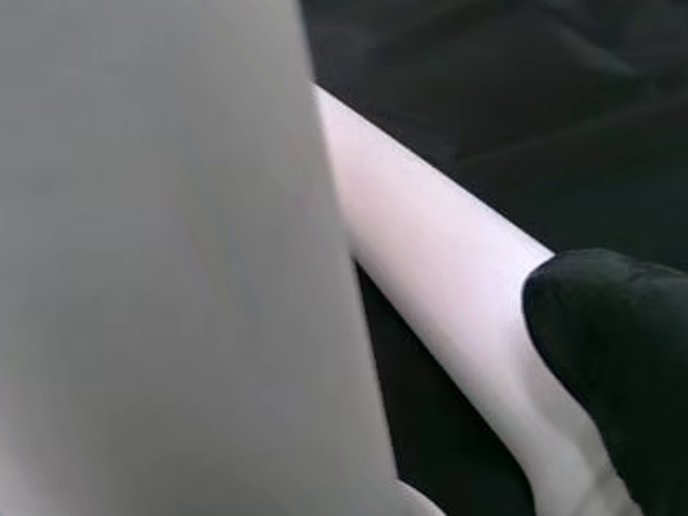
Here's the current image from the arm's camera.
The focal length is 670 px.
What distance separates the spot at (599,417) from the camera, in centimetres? Somewhere near 8.0cm.
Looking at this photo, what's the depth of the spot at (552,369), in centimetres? Around 9.1cm.
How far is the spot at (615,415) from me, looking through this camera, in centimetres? I'd say 7.6cm.
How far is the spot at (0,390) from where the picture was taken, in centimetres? Roughly 5.3cm from the viewpoint.
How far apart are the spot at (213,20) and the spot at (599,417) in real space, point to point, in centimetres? It's about 6.1cm.
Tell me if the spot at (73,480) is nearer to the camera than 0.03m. no
